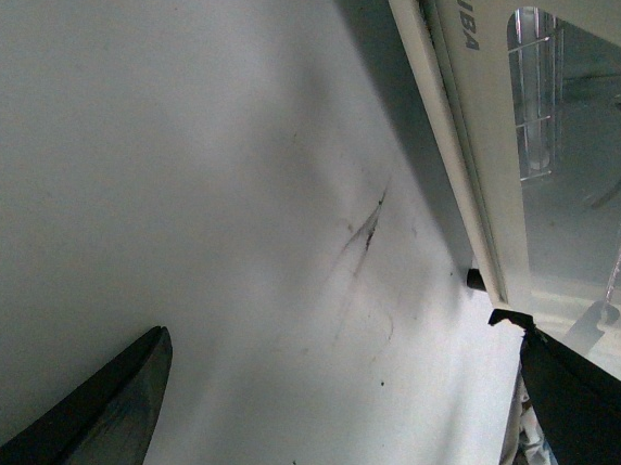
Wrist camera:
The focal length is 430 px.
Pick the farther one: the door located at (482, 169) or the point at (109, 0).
the door located at (482, 169)
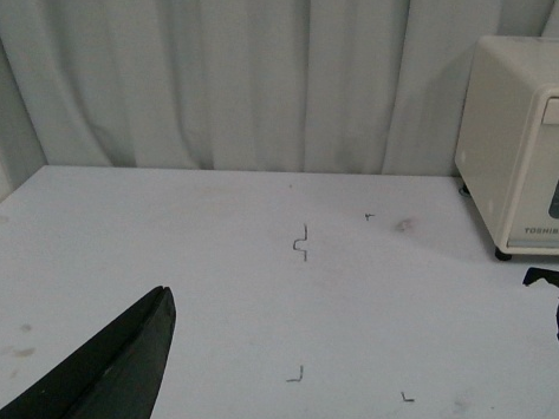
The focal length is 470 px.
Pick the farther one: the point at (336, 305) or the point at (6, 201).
the point at (6, 201)
